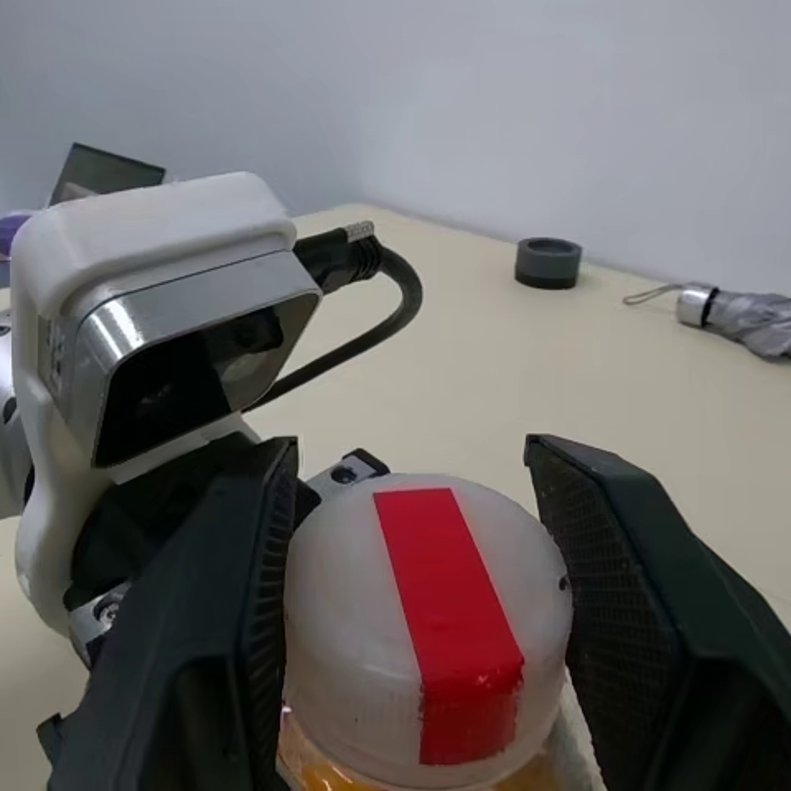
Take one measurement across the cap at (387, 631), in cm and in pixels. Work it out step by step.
Physical size ≈ 3.4 cm
Edge pixels: (287, 631), (567, 631)
Size in the image = 567 - 287 = 280 px
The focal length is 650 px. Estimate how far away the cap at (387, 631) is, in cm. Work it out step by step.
Distance from the camera = focal length × physical size / size in the image = 650 × 3.4 / 280 = 7.9 cm
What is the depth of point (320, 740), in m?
0.079
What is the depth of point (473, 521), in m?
0.087
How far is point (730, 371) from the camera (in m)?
0.497
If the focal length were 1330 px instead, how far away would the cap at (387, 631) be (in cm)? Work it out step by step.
Distance from the camera = focal length × physical size / size in the image = 1330 × 3.4 / 280 = 16.1 cm
